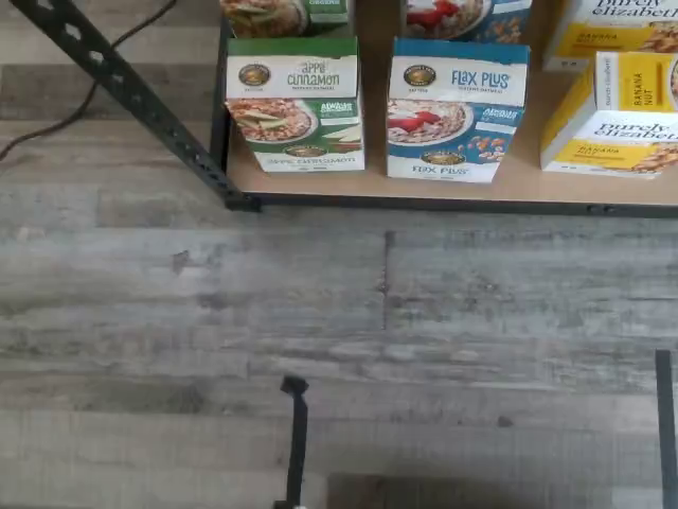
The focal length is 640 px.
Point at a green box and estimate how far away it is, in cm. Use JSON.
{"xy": [295, 106], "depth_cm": 59.6}
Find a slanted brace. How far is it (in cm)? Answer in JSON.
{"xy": [128, 89], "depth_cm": 50.1}
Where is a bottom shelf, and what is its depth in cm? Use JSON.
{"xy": [456, 203], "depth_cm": 79.8}
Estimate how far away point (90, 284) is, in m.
0.876
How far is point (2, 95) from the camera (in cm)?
93.3
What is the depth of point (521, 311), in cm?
82.5
